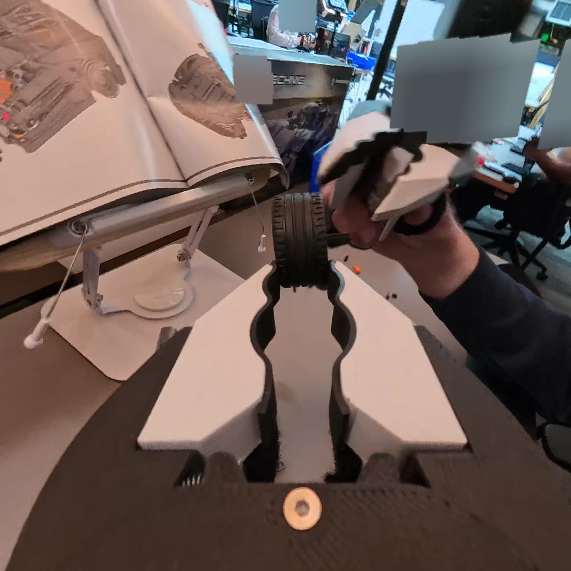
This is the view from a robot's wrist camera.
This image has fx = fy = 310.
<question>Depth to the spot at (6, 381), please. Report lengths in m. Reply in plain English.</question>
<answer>That's 0.320 m.</answer>
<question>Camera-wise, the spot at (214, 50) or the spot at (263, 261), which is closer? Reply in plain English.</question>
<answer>The nearer one is the spot at (214, 50).</answer>
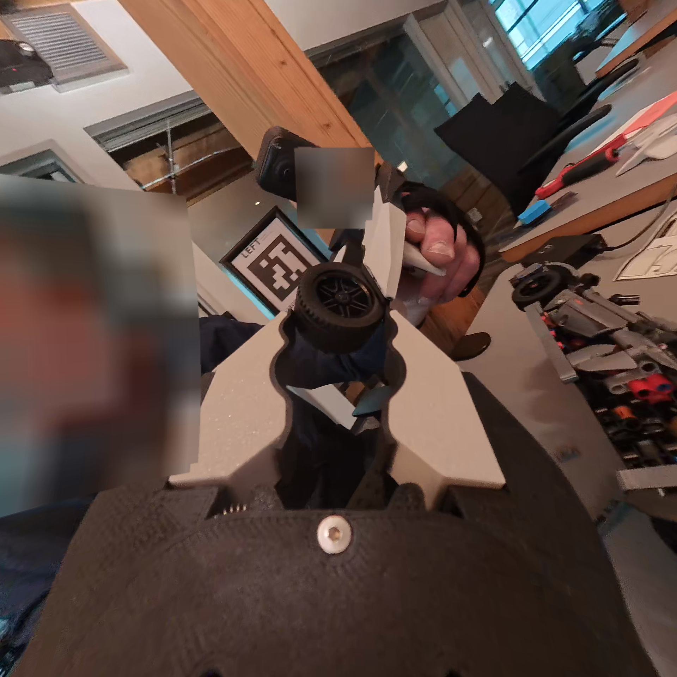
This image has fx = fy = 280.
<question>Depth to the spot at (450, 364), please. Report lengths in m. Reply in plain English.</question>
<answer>That's 0.096 m.</answer>
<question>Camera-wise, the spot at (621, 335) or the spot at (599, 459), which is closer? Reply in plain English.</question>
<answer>The nearer one is the spot at (621, 335).</answer>
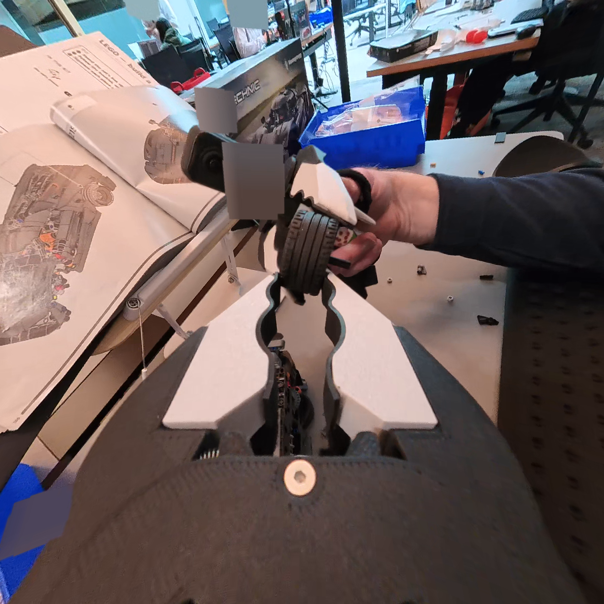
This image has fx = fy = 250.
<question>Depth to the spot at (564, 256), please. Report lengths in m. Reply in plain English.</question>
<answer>That's 0.283 m.</answer>
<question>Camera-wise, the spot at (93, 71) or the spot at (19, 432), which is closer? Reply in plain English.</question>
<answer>The nearer one is the spot at (19, 432).</answer>
